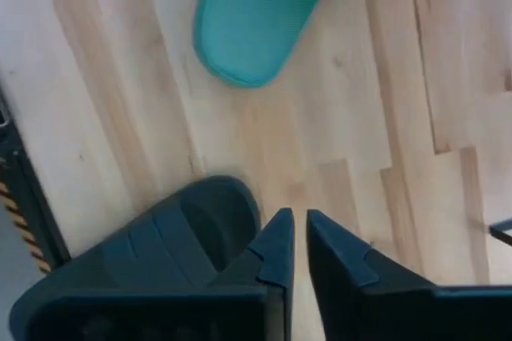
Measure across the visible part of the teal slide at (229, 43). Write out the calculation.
Physical span ≈ 8.2 cm
Edge pixels: (193, 43), (295, 43)
Span in the image = 295 − 193 = 102 px
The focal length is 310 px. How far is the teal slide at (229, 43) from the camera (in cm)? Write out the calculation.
Depth = focal length × physical span ÷ span in the image = 310 × 8.2 ÷ 102 = 24.9 cm
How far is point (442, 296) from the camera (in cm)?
3.5
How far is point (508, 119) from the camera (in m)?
0.299
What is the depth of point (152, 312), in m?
0.035
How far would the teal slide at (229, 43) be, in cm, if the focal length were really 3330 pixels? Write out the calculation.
Depth = focal length × physical span ÷ span in the image = 3330 × 8.2 ÷ 102 = 267.7 cm
